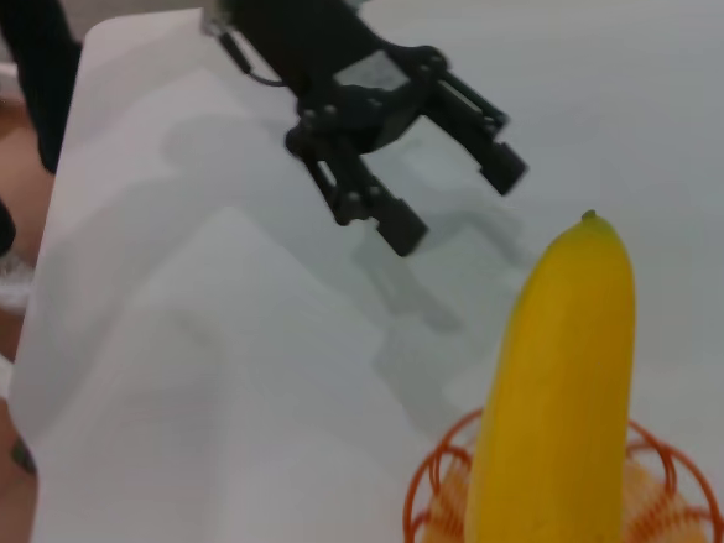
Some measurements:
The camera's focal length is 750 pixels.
Q1. Range to the basket @ <430, 501>, in centimeters? Digits only.
A1. 33.1

Q2. Report the depth value at the surface at <449, 48>. Give it in centimeters. Digits only.
A2. 59.0

Q3. how far is the basket @ <430, 501> from the surface at <462, 469> in real life
Give it in centimeters. Digits only.
A3. 3.0

Q4. What depth would a depth sensor at the camera report for the surface at <462, 469>, in centimeters? Digits only.
A4. 31.1

Q5. dist the surface at <396, 504> to the surface at <496, 36>, in centimeters? Digits only.
A5. 40.7

Q6. Which one is more in the foreground, the surface at <396, 504> or the surface at <496, 36>?
A6. surface at <396, 504>

Q7. For this image, determine the depth of the surface at <322, 98>. Give it in centimeters. Digits only.
A7. 32.1

Q8. Where along the depth axis is the surface at <98, 175>, counting from the camera, in centimeters? Digits only.
A8. 50.3

